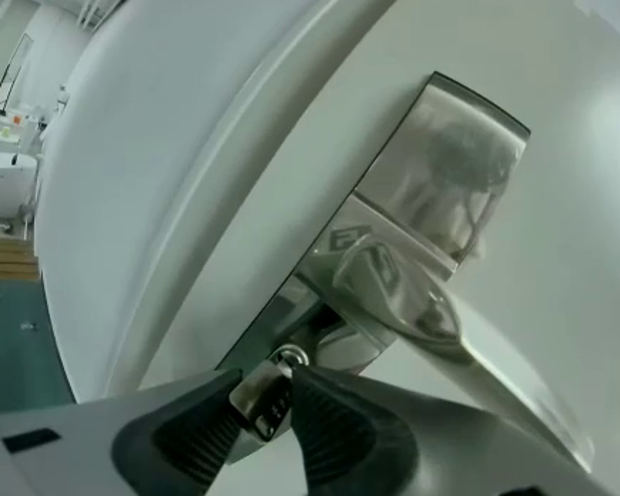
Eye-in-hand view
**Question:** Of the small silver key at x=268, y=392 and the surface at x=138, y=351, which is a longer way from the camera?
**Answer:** the surface at x=138, y=351

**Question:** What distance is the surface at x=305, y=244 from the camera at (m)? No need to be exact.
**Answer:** 0.13 metres

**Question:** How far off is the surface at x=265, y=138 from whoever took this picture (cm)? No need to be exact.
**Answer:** 18 centimetres

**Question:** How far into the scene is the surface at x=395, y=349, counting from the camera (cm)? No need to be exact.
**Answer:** 12 centimetres

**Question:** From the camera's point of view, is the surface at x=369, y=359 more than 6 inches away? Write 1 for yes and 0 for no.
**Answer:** 0

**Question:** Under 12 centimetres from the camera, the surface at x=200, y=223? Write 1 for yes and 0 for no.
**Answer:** 0

